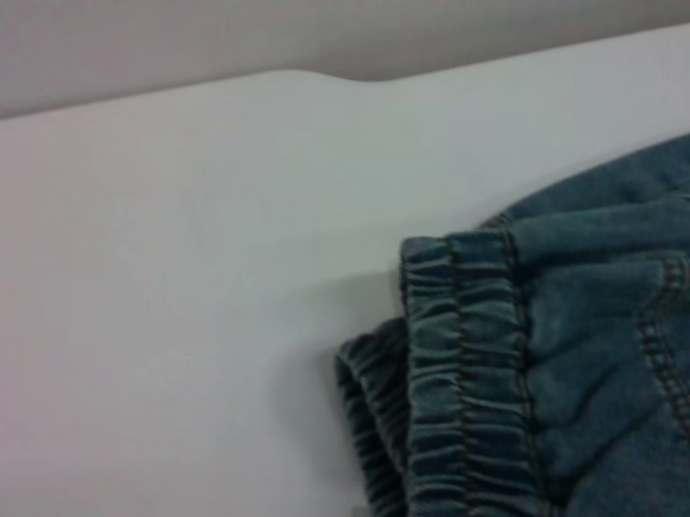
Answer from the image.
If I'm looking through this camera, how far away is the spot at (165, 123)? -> Approximately 34.0 cm.
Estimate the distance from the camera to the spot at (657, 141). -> Approximately 31.2 cm.
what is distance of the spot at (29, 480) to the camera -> Approximately 24.0 cm.
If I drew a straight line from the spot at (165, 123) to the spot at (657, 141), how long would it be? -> Approximately 24.0 cm.
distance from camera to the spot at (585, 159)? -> Approximately 31.1 cm.
